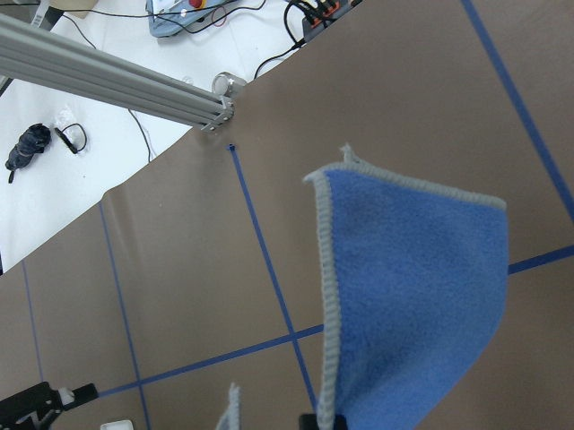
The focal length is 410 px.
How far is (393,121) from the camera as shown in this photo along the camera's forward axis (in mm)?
543

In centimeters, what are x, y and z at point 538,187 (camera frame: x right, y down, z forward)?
(27.1, -2.8, 44.8)

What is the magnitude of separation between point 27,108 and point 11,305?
2.106ft

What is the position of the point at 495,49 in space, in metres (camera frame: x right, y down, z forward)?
(0.239, -0.189, 0.476)

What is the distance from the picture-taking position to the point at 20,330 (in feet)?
3.693

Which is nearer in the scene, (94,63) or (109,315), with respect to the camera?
(94,63)

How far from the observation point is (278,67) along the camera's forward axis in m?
0.652

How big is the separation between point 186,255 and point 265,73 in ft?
1.148

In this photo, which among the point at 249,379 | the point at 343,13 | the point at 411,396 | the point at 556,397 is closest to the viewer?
the point at 411,396

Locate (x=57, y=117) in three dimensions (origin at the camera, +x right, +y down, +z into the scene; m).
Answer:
(-0.693, -0.289, 1.246)

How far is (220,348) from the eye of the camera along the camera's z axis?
70.5 centimetres

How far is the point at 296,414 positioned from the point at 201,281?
27.2 centimetres

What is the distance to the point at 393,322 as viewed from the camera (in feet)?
0.564

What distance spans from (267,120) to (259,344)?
1.170 ft

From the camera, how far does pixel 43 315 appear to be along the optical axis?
1.055 meters

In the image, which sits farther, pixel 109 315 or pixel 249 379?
pixel 109 315

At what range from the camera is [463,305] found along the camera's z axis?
0.193 m

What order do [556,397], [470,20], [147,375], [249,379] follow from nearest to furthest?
[556,397] < [470,20] < [249,379] < [147,375]

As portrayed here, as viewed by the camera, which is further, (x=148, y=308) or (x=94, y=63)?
(x=148, y=308)

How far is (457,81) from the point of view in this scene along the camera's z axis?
499 millimetres

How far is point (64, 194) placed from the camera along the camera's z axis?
3.977 ft

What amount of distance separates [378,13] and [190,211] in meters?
0.448

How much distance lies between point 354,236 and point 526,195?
36.2cm
